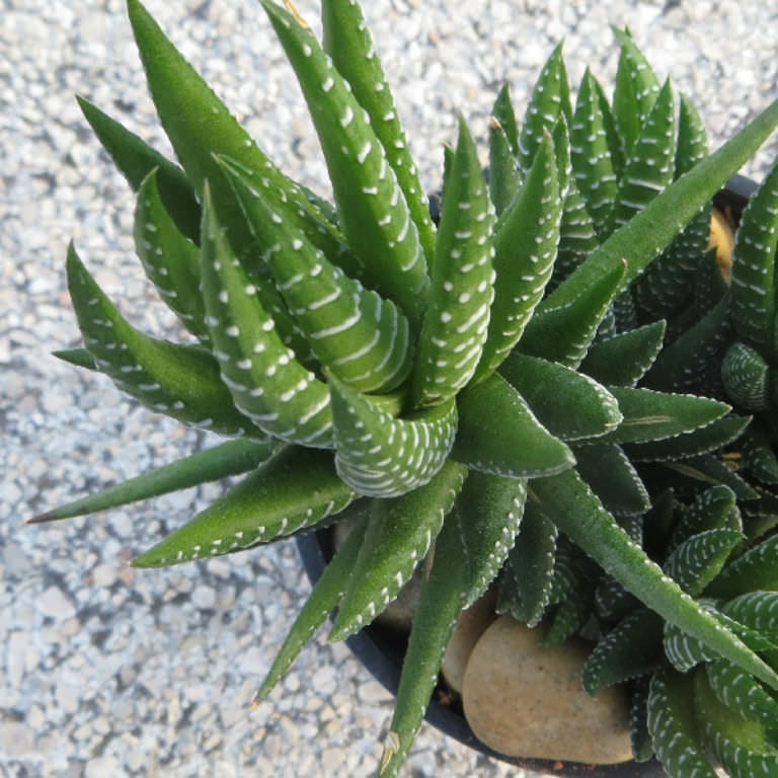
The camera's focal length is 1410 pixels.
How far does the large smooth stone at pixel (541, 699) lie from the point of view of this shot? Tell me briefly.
It's about 28.5 centimeters away.

